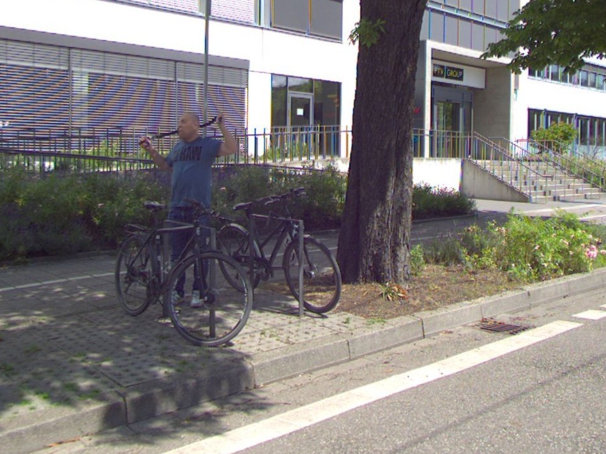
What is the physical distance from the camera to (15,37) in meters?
15.2

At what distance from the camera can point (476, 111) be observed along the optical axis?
93.7 ft

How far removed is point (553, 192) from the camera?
22275mm

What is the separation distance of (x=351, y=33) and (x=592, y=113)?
36.6 meters

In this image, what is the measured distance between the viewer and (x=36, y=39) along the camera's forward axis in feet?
51.0

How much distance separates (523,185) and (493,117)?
7.57 meters

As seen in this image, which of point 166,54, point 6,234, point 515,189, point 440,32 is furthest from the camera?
point 440,32

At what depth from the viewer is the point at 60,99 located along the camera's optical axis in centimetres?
1623

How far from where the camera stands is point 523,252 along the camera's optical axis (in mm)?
8731

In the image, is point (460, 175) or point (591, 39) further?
point (460, 175)

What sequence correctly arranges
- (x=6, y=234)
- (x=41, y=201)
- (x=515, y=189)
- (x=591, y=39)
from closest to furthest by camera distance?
(x=6, y=234) < (x=41, y=201) < (x=591, y=39) < (x=515, y=189)

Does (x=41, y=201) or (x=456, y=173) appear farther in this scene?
(x=456, y=173)

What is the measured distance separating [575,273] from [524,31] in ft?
22.4

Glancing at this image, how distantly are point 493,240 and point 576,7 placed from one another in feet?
18.3

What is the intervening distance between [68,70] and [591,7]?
12.4 m

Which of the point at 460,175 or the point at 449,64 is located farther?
the point at 449,64

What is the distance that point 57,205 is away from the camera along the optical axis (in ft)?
30.1

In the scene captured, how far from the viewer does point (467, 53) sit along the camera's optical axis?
24703 millimetres

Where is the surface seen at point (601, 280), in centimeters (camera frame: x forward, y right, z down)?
(862, 386, 64)

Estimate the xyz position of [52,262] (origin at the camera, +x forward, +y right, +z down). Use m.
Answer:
(8.34, -3.34, 0.45)

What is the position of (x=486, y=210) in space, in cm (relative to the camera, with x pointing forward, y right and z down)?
(1712, 481, -47)

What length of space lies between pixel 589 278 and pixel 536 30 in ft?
22.9

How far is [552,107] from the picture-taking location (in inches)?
1387
